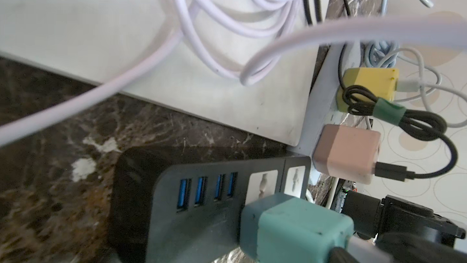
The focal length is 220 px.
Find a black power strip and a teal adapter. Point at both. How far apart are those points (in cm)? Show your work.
Black power strip: at (183, 192), depth: about 8.9 cm
Teal adapter: at (291, 231), depth: about 9.9 cm
Gap in the image plane: about 5.1 cm
Depth gap = 9.9 - 8.9 = 1.0 cm
Straight-line distance = sqrt(gap in the image plane^2 + depth gap^2) = sqrt(5.1^2 + 1.0^2) = 5.2 cm
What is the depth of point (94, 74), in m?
0.07
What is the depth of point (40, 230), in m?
0.08
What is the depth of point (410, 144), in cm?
57.3
